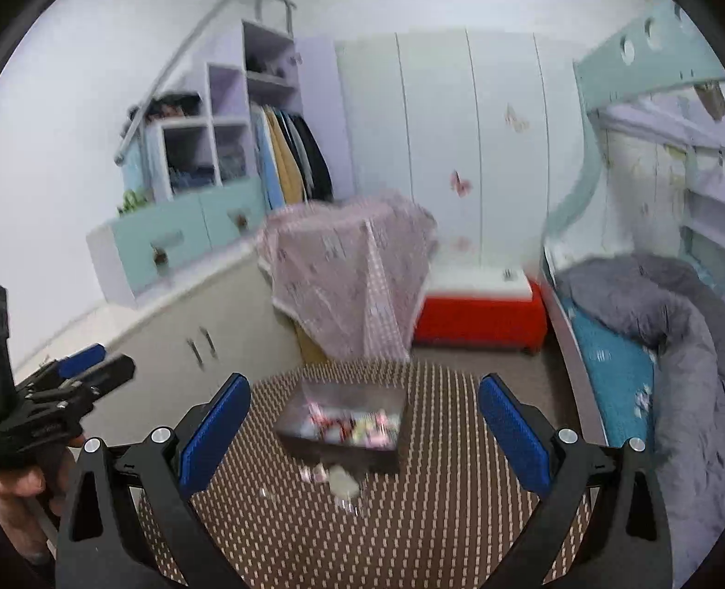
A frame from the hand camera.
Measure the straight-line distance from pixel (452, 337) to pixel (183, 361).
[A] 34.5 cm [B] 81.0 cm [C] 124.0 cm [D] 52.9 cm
[C]
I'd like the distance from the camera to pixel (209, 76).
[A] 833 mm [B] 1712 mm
[A]
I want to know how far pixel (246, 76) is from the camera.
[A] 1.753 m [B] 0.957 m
[B]
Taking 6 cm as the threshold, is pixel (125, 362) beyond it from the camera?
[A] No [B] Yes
[B]
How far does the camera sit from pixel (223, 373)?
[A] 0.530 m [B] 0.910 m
[B]
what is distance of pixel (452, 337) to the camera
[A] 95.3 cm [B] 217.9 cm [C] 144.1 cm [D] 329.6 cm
[C]
